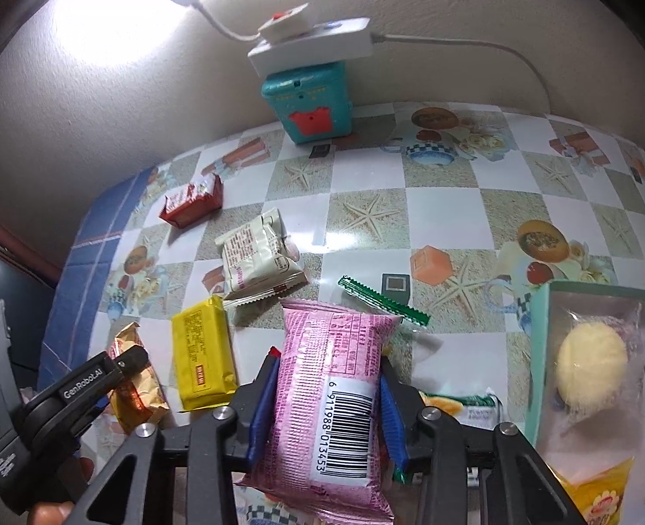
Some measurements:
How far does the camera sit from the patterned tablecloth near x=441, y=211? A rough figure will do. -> ~19 cm
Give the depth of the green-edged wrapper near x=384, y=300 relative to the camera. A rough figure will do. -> ~16 cm
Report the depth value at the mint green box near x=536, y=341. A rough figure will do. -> ~12 cm
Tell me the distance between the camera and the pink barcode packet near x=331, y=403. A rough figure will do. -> ~9 cm
